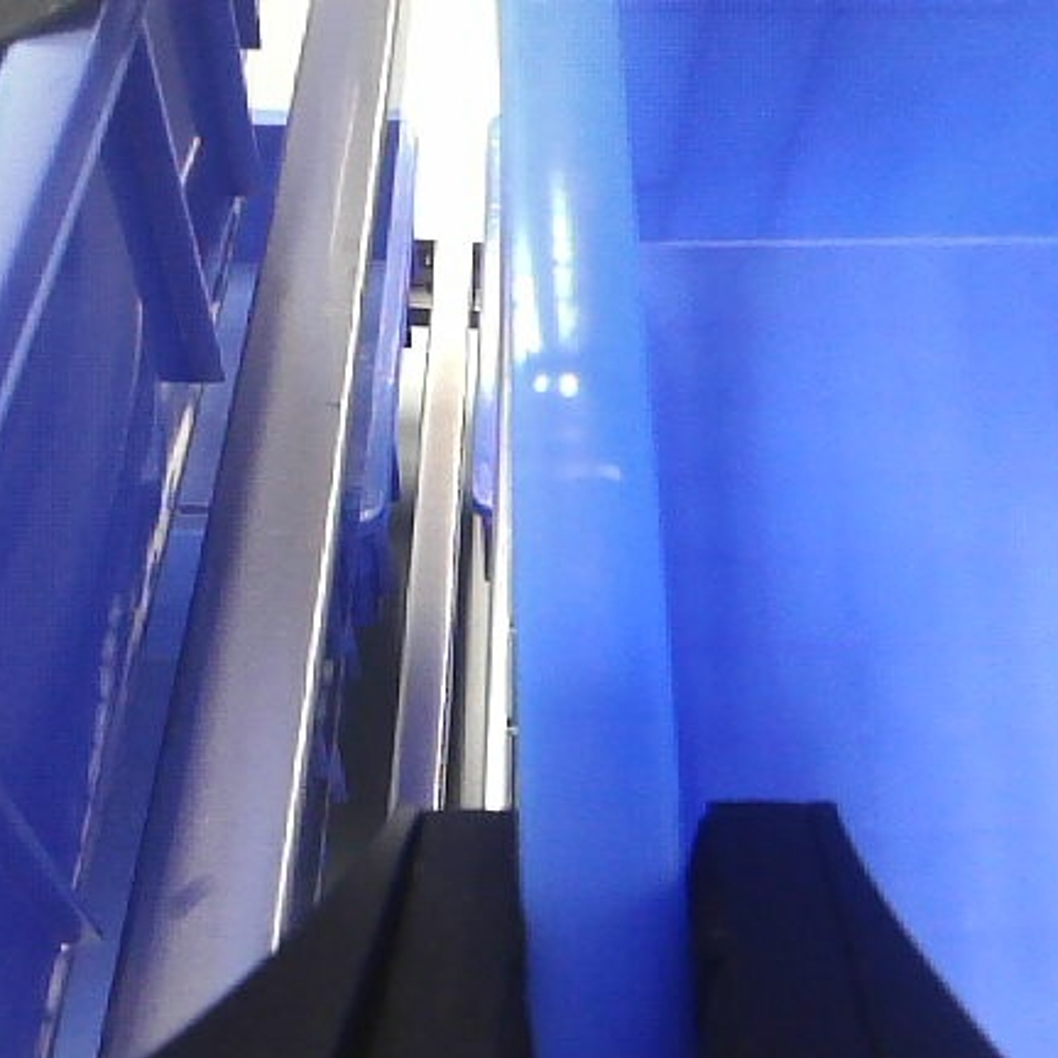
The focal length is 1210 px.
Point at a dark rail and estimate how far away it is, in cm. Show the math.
Pixel: (290, 513)
Edge pixels: (209, 530), (334, 555)
Size in pixels = sqrt((334 - 209)^2 + (555 - 530)^2) = 127 px
Real size ≈ 3.7 cm
Distance = focal length * real size / size in pixels = 1210 * 3.7 / 127 = 35.3 cm
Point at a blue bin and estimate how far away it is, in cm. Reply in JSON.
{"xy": [990, 637], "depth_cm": 28.9}
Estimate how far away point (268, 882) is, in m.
0.293
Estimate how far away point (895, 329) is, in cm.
32.0
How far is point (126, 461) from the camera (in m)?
0.333
